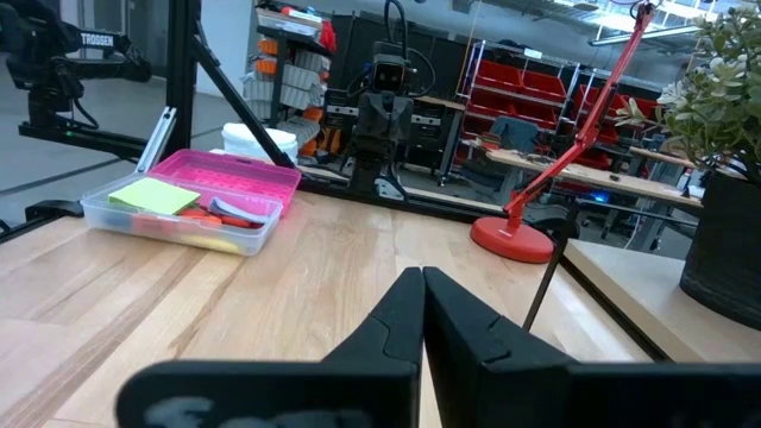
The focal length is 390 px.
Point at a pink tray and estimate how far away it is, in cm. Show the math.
Location: (226, 171)
Endpoints: (169, 158), (294, 193)
Size in pixels = sqrt((294 - 169)**2 + (193 - 158)**2) = 130 px
Physical size ~ 21.4 cm
Distance from the camera = focal length * physical size / size in pixels = 390 * 21.4 / 130 = 64.2 cm
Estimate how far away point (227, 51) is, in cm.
353.1
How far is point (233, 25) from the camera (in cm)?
352.2
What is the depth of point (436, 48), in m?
4.17
